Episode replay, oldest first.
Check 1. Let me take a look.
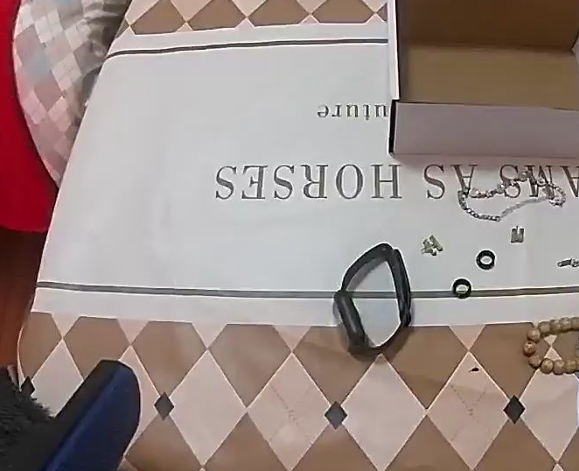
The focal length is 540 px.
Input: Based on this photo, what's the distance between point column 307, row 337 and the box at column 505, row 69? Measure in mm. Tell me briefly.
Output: They're about 280 mm apart.
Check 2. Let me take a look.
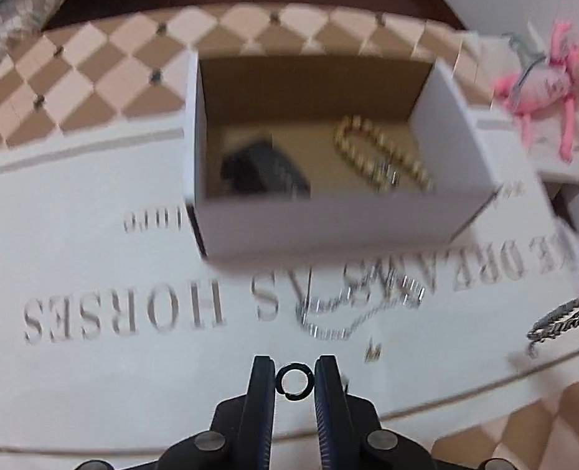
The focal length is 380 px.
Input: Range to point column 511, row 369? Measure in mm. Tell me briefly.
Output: 227 mm.
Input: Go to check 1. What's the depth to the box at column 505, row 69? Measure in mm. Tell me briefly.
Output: Somewhere near 420 mm.
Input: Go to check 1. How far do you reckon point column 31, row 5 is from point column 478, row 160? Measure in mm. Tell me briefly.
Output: Straight line: 466 mm.
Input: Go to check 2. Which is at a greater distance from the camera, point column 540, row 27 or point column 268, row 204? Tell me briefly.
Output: Probably point column 540, row 27.
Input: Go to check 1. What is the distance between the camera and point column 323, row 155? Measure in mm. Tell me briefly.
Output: Looks like 416 mm.
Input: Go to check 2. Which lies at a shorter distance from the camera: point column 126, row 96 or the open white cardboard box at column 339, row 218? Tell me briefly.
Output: I'd say the open white cardboard box at column 339, row 218.
